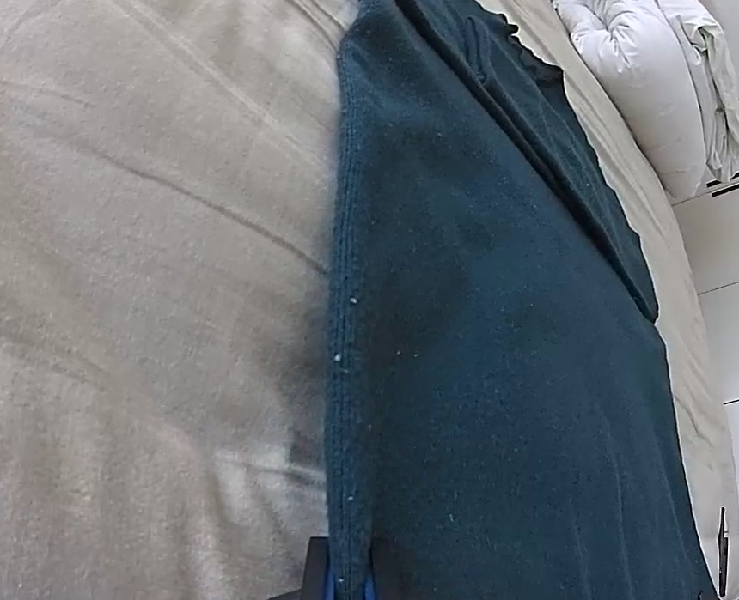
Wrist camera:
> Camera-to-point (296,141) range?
15.5 centimetres
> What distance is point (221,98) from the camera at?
13.7 centimetres
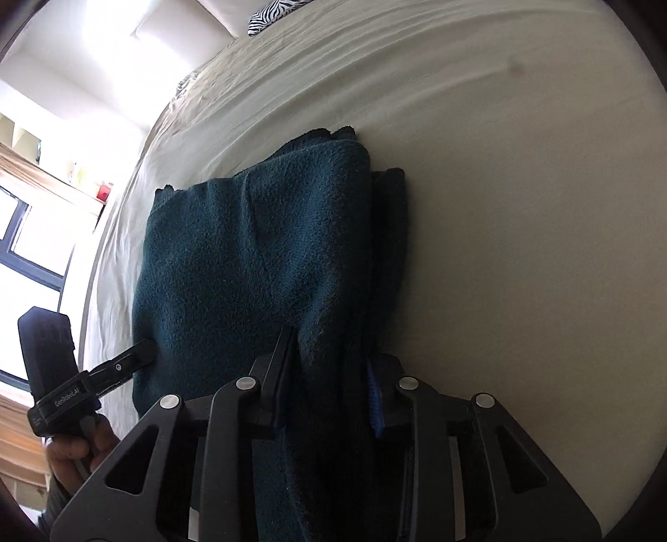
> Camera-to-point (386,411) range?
7.1 centimetres
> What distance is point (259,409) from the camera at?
7.3 centimetres
